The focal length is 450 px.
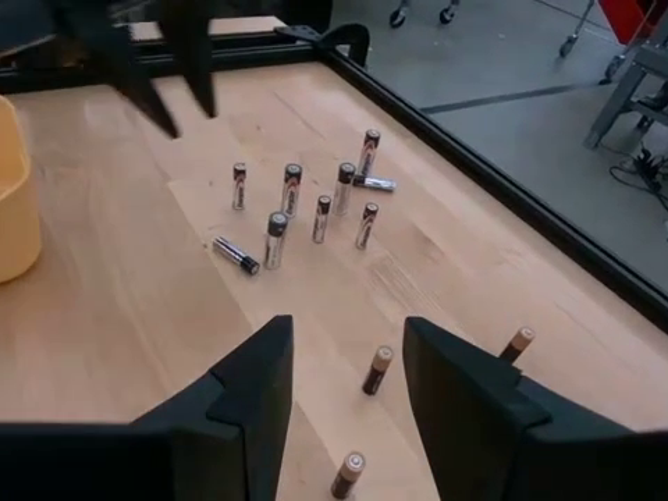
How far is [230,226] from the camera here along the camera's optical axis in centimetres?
38.0

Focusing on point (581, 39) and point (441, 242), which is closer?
point (441, 242)

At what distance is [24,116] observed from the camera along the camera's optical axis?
1.448 feet

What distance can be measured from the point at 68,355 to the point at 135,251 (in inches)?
3.79

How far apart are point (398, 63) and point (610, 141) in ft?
4.302

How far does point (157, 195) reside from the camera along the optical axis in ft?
1.285

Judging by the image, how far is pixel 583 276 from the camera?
415mm

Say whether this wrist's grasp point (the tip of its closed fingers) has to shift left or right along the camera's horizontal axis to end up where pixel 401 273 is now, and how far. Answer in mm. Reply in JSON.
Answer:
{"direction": "right", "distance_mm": 50}

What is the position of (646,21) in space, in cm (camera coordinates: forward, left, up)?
(309.0, -206.3, 151.7)

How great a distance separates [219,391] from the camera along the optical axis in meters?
0.066

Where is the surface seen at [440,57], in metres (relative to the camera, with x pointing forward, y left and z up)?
(3.091, -0.713, 1.303)

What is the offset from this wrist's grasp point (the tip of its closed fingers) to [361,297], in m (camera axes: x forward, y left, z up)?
(0.240, -0.016, -0.017)

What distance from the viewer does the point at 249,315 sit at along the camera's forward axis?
0.319m

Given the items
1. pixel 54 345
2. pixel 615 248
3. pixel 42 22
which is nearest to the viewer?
pixel 42 22

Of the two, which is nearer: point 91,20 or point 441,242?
point 91,20

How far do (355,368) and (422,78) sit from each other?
2777 millimetres

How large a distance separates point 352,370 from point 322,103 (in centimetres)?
37.8

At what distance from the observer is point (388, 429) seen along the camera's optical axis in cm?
27.6

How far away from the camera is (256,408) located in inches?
2.51

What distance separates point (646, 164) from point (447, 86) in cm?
114.0

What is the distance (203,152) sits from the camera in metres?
0.451

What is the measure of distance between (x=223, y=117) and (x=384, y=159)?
0.188 meters

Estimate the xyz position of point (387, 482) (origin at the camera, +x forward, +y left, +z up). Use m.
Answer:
(0.254, -0.030, -0.130)

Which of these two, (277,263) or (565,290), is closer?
(277,263)

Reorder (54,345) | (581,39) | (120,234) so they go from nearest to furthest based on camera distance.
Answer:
1. (54,345)
2. (120,234)
3. (581,39)

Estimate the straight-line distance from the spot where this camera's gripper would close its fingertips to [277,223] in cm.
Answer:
22.0

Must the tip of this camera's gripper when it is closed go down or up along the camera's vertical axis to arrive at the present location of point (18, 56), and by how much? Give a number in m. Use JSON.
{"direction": "up", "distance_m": 0.117}
